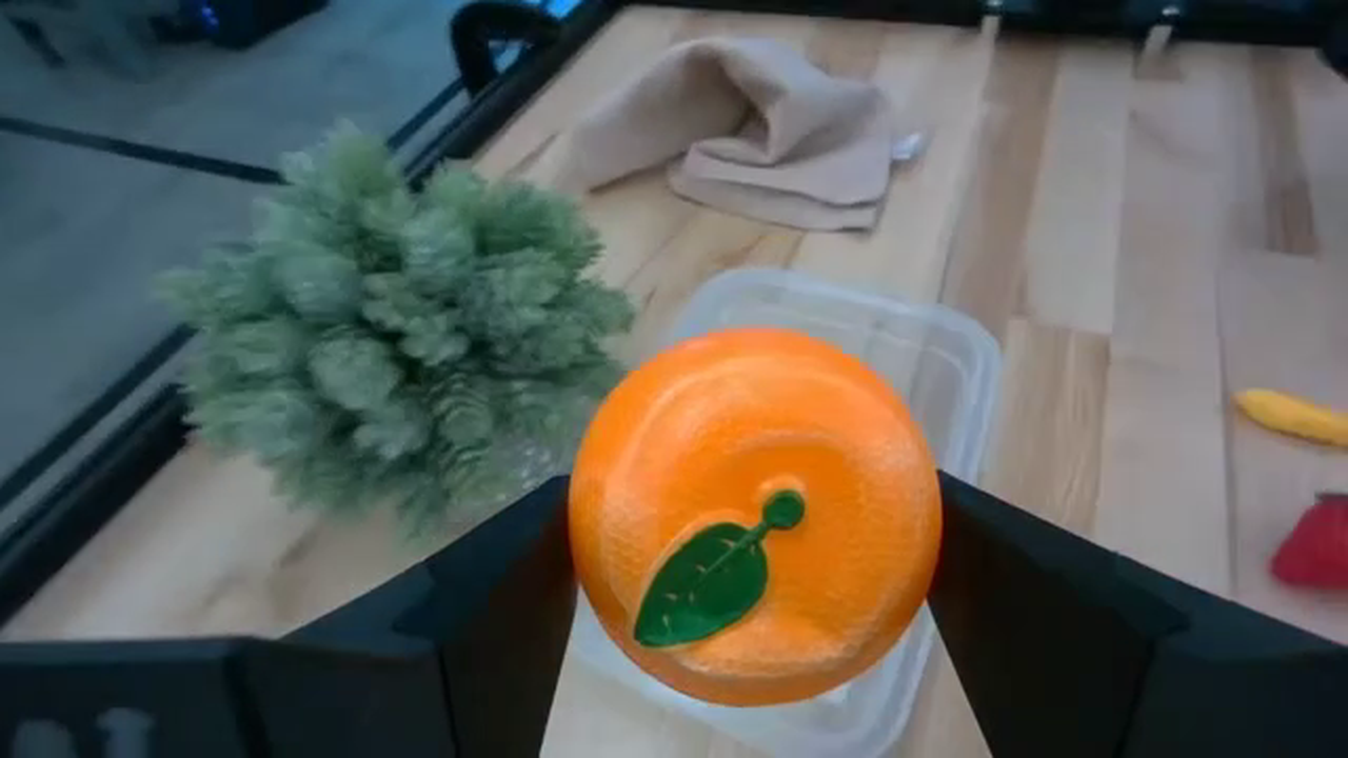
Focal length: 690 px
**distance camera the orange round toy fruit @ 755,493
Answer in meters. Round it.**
0.08

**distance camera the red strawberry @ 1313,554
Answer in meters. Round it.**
0.23

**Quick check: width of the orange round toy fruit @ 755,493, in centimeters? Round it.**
5

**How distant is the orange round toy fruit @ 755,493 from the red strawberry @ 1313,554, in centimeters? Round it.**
25

